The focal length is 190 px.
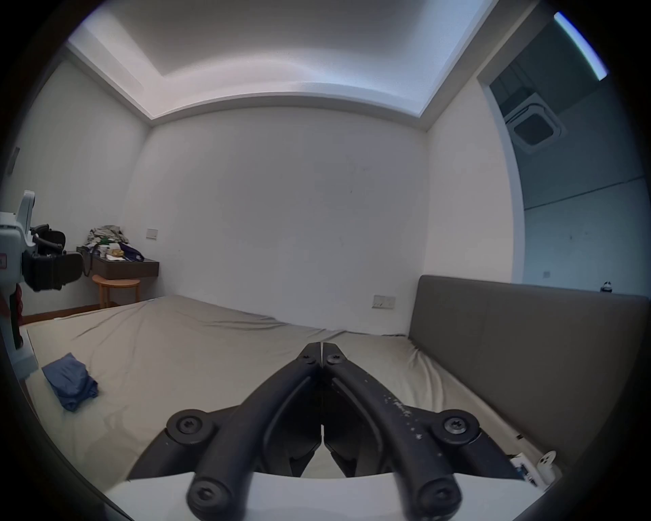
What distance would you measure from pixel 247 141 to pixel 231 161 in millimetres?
232

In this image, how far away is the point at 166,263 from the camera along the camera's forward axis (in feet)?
4.429

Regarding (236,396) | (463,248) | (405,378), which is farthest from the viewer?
(463,248)

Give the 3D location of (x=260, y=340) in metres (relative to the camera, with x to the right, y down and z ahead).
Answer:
(-0.362, 0.437, 0.965)

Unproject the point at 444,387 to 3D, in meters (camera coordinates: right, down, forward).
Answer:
(0.537, 0.572, 0.642)

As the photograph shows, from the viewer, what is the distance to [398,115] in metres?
1.308

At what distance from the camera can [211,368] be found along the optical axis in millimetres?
594

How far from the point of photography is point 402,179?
1394mm

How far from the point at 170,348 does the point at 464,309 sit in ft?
4.570

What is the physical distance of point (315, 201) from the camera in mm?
1385

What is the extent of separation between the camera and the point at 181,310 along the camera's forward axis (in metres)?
1.049

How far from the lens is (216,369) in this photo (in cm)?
59.5

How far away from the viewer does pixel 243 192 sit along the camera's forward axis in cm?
137.6

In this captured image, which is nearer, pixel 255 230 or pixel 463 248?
pixel 463 248

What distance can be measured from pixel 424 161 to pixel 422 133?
0.330 meters

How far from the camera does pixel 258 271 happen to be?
136.8 centimetres

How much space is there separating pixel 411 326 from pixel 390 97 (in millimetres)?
2025

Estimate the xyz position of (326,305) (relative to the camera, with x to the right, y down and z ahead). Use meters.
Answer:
(0.004, 0.321, 1.371)

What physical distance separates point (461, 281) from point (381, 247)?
65.1 cm

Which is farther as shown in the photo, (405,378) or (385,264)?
(385,264)

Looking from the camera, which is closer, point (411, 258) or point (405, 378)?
point (405, 378)

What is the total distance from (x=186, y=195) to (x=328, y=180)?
126.3cm

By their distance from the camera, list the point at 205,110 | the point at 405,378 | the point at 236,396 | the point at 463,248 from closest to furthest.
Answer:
the point at 236,396 → the point at 405,378 → the point at 463,248 → the point at 205,110
